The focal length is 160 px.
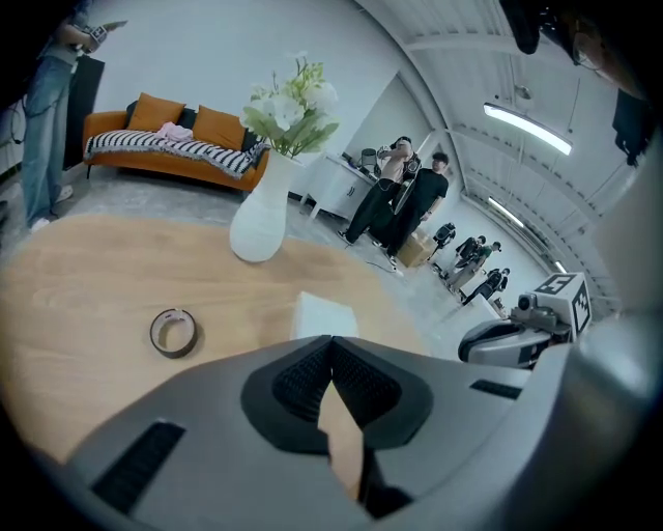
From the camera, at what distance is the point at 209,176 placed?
0.952 meters

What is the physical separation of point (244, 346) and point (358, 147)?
2.723 m

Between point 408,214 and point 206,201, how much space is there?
2.468 meters

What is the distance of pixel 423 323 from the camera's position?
1432 mm

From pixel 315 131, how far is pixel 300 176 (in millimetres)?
2017

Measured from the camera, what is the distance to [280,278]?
301mm

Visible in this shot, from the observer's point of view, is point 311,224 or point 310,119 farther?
point 311,224

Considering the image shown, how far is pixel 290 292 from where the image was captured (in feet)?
0.943

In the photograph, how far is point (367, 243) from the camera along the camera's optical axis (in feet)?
7.690

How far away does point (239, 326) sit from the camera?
191mm

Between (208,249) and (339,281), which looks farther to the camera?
(339,281)

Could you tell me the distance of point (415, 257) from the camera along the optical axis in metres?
2.578

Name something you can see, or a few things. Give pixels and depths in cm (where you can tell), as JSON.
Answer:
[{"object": "orange sofa", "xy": [166, 164]}, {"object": "tape roll", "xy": [173, 332]}, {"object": "box", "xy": [325, 313], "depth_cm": 22.9}]

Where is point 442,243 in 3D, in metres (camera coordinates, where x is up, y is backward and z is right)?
(0.581, -4.143, 3.398)

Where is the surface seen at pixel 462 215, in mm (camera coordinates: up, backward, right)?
(1563, -4173, 4364)

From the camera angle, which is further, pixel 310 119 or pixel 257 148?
pixel 257 148

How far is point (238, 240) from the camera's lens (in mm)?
247

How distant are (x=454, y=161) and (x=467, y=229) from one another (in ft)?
7.403
